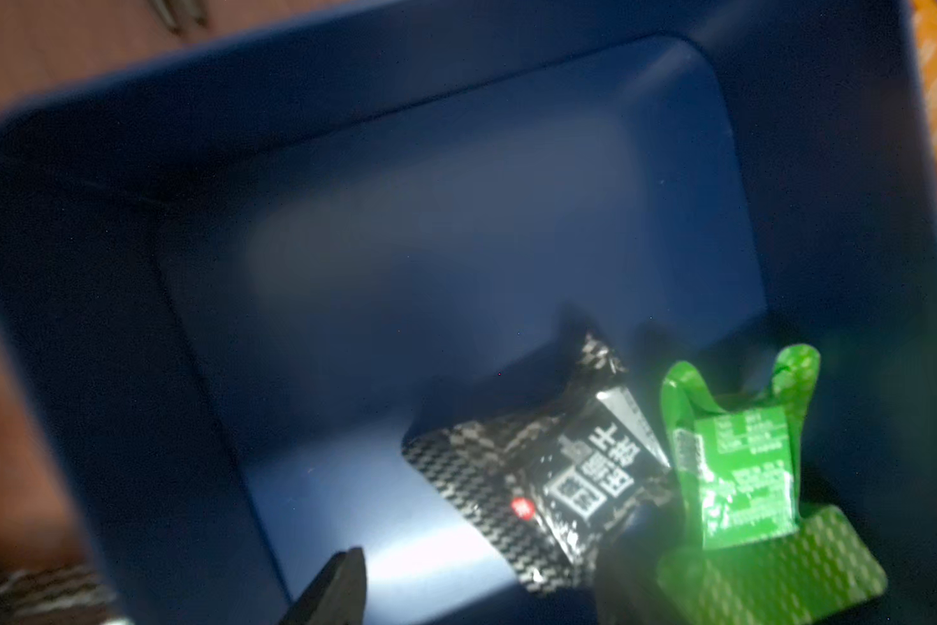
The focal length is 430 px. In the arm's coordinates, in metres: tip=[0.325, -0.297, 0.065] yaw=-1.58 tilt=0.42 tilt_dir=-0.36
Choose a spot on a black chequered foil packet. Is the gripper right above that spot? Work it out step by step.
Black chequered foil packet: pixel (546, 474)
Where the gripper would land: (468, 487)
Error right in the image ≈ 0.022 m
Error up in the image ≈ 0.005 m
Image right, in the arm's axes = (cos(yaw), sin(yaw)) = (cos(-1.58), sin(-1.58)) = (-0.009, -1.000)
Image up, in the arm's axes = (-sin(yaw), cos(yaw)) = (1.000, -0.009)
Move = error right * image right + error up * image up = 0.022 * (-0.009, -1.000) + 0.005 * (1.000, -0.009) = (0.005, -0.022) m
Goal = tip + move = (0.325, -0.297) + (0.005, -0.022) = (0.330, -0.319) m
Length of the move = sqrt(0.005^2 + (-0.022)^2) = 0.023 m
Lined up (within 0.02 m)? 0.023 >= 0.02, so no
